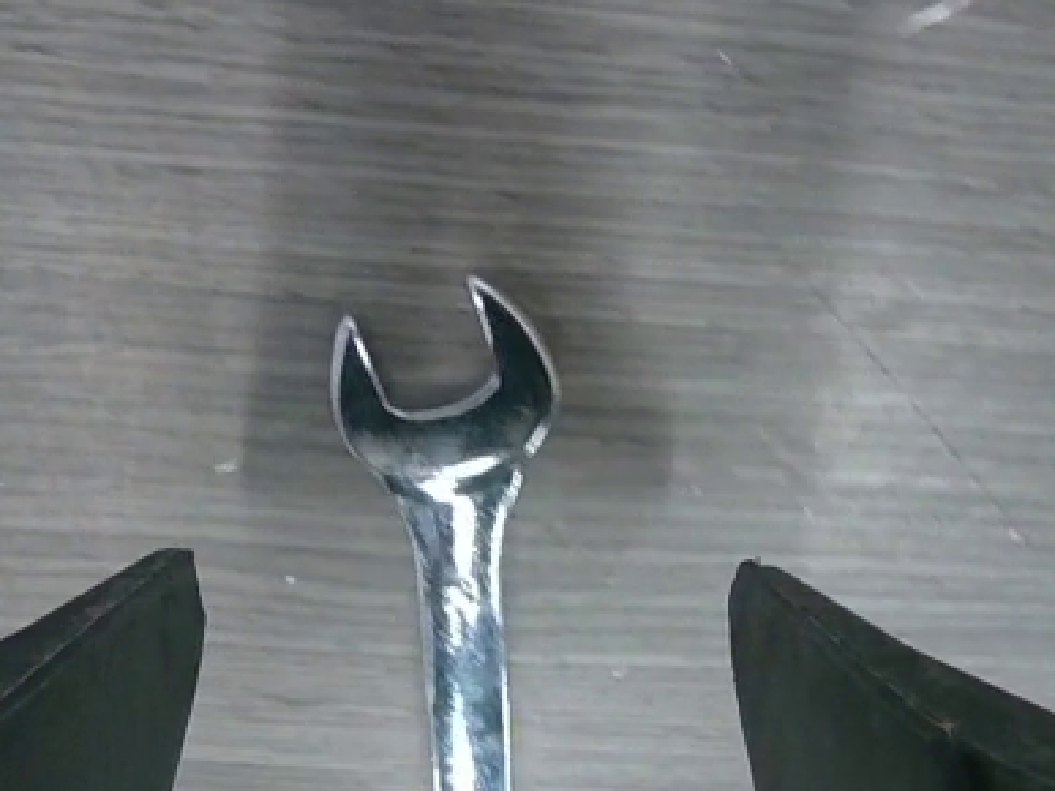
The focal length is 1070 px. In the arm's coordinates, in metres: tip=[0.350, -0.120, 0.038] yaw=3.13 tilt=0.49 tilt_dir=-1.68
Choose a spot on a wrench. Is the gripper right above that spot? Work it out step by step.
Wrench: pixel (451, 465)
Spot straight below the gripper: (456, 512)
Gap right in the picture: about -0.001 m
Gap up in the picture: about 0.008 m
Picture right, in the arm's axes = (cos(yaw), sin(yaw)) = (cos(3.13), sin(3.13)) = (-1.000, 0.012)
Picture up, in the arm's axes = (-sin(yaw), cos(yaw)) = (-0.012, -1.000)
Move = gap right * picture right + gap up * picture up = -0.001 * (-1.000, 0.012) + 0.008 * (-0.012, -1.000) = (0.001, -0.008) m
Goal = tip + move = (0.350, -0.120) + (0.001, -0.008) = (0.351, -0.128) m
Length of the move = sqrt(0.001^2 + (-0.008)^2) = 0.008 m
Lined up (within 0.02 m)? 0.008 < 0.02, so yes
